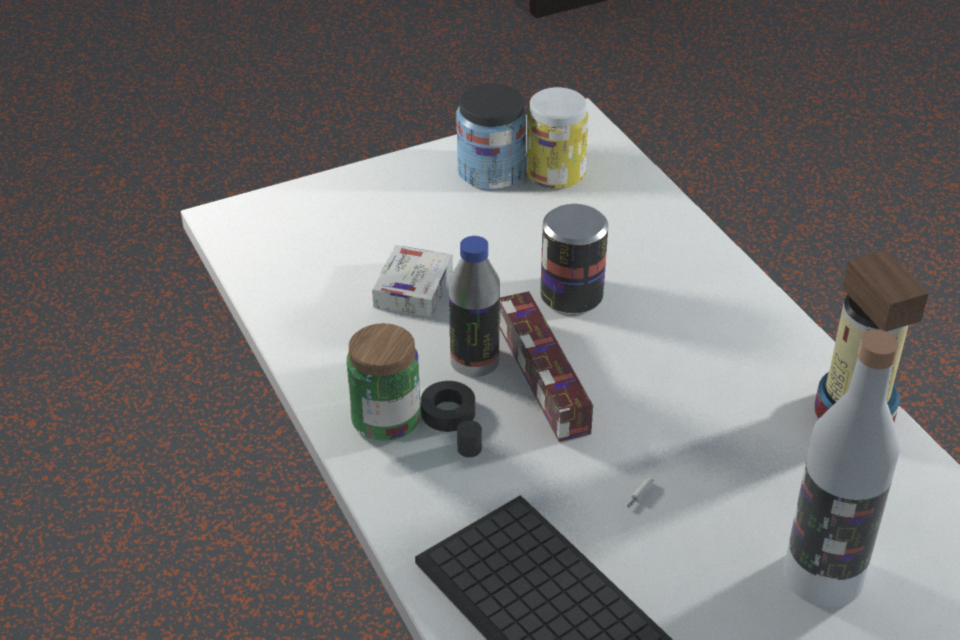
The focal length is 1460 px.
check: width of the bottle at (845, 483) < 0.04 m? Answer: No
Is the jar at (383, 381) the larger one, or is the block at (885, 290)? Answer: jar
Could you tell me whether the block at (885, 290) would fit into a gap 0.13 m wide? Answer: Yes
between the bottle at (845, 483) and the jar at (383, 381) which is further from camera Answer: jar
